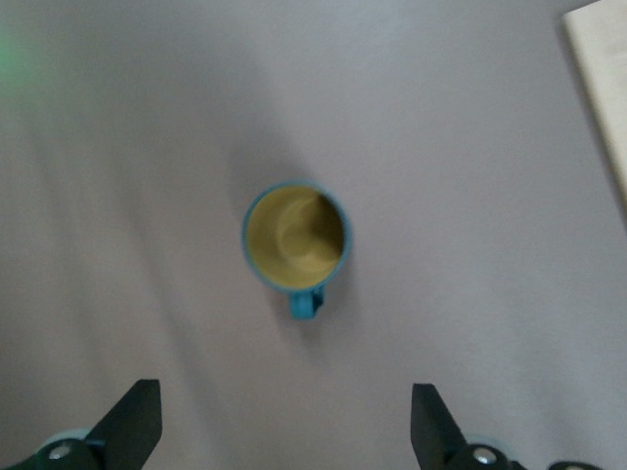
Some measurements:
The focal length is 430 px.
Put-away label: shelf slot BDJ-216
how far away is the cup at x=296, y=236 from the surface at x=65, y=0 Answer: 0.35 metres
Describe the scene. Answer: A mug with a blue rim and handle and a yellowish inside stands on a pale grey surface, seen from above. Two dark gripper fingers reach in from the bottom edge. Part of a flat, cream-coloured object shows at the top right.
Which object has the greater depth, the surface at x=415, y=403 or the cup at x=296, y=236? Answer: the cup at x=296, y=236
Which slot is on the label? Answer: Slot BDJ-216
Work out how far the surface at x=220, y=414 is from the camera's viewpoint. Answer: 0.43 metres
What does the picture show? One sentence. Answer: It shows a top-down view of a blue and yellow mug on a pale surface, with a gripper's dark fingers at the bottom.
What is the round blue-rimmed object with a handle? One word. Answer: Mug
